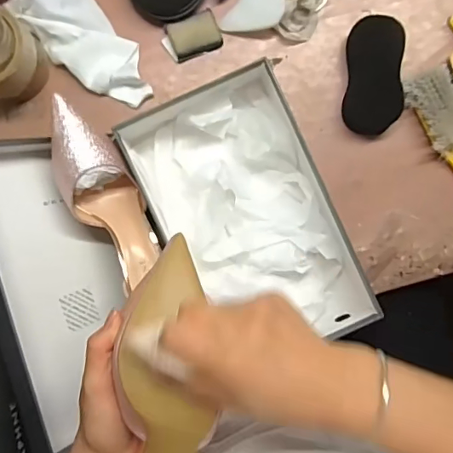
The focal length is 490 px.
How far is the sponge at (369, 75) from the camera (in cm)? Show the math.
Edges: (375, 14), (372, 137)
Actual span ≈ 14.3 cm
Span in pixels = √((375 − 372)² + (137 − 14)²) = 123 px
Distance from the camera = focal length × actual span / span in pixels = 490 × 14.3 / 123 = 57.0 cm
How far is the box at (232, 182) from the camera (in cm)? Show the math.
Edges: (217, 79), (333, 340)
Actual span ≈ 32.2 cm
Span in pixels = √((333 − 217)² + (340 − 79)²) = 286 px
Distance from the camera = focal length × actual span / span in pixels = 490 × 32.2 / 286 = 55.2 cm
